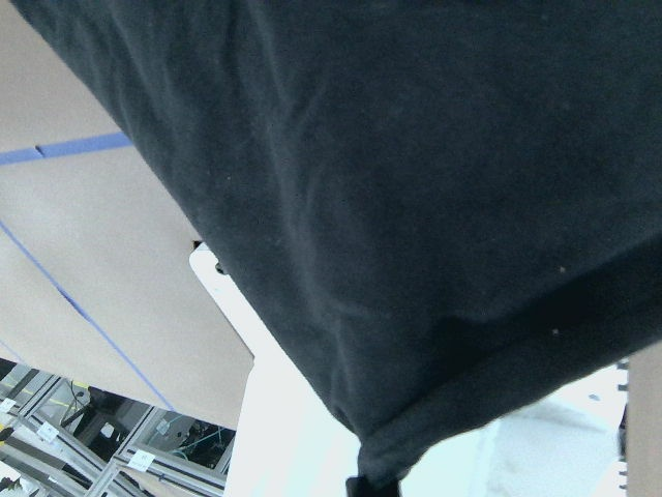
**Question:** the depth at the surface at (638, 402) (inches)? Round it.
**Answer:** About 10 inches

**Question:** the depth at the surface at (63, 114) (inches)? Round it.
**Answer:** About 12 inches

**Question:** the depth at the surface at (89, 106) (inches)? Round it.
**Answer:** About 11 inches

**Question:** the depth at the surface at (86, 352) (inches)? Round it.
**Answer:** About 25 inches

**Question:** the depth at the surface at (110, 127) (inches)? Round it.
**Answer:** About 12 inches

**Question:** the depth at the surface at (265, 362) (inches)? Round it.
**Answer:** About 15 inches

